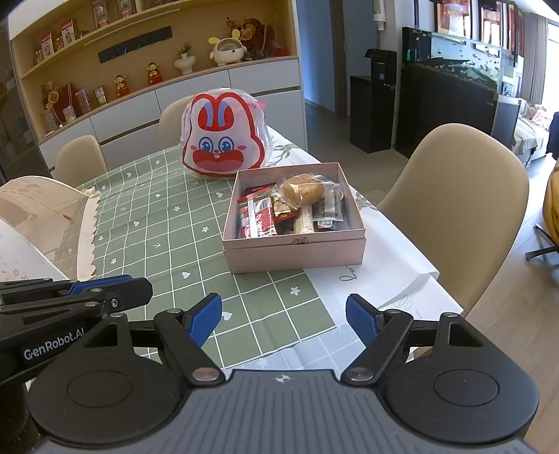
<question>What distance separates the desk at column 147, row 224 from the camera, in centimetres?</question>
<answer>51.1 cm.</answer>
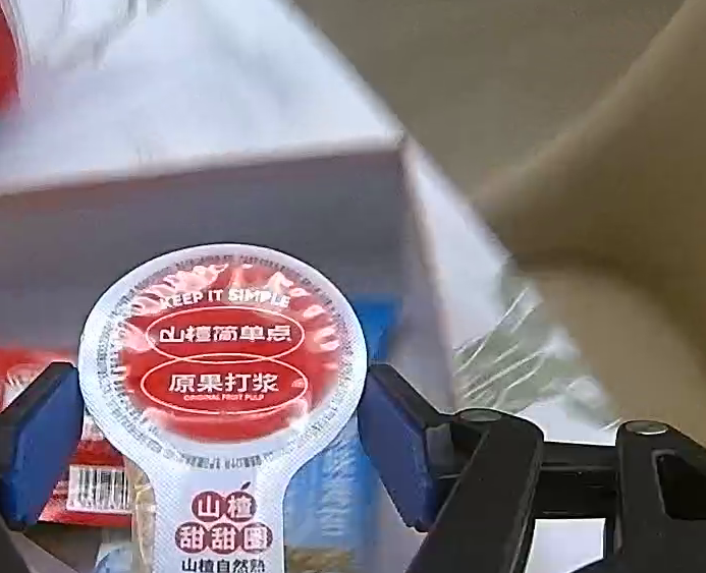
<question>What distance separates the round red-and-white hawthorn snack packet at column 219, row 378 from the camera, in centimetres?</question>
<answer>12.8 cm.</answer>
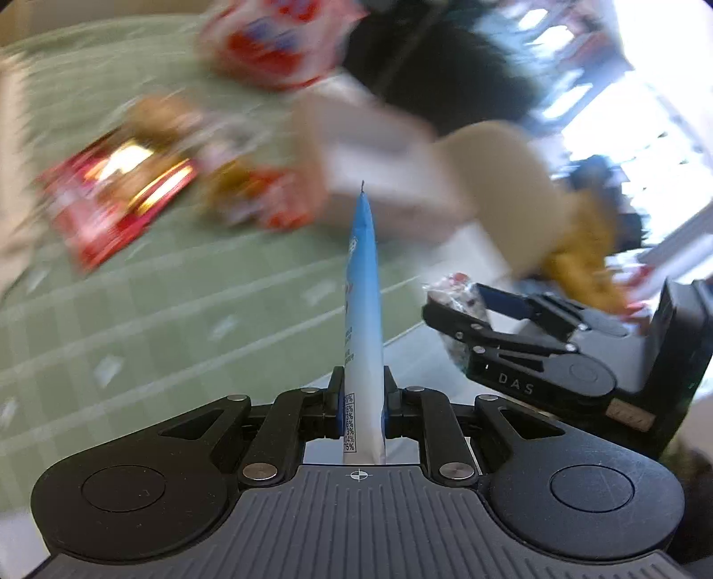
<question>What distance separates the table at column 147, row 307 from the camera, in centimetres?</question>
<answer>22.5 cm.</answer>
